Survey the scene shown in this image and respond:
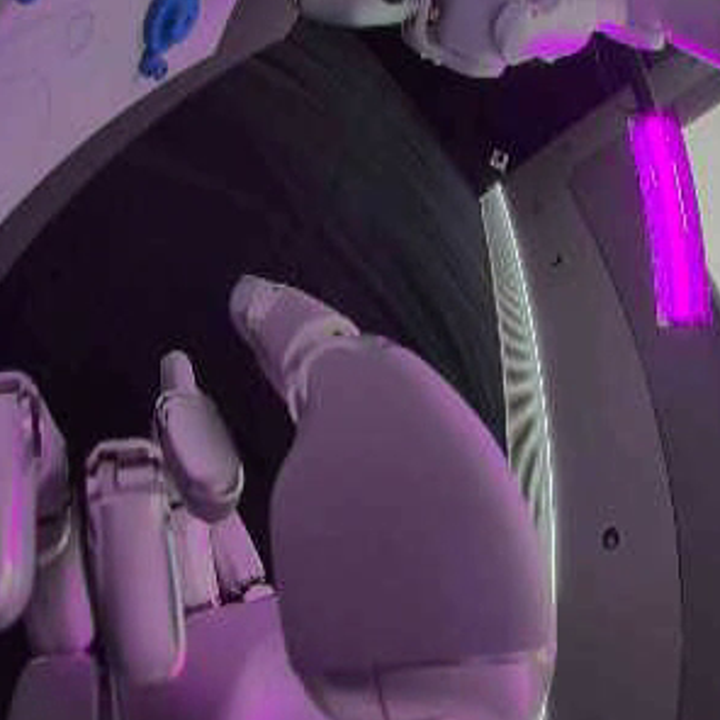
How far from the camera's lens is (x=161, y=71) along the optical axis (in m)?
0.208

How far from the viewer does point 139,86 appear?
0.707 feet

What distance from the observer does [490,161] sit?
2.945m

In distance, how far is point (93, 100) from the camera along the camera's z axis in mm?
165

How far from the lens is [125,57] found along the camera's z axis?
0.555ft

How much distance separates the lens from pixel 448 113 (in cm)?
267.0

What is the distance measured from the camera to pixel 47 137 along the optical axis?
0.135 m
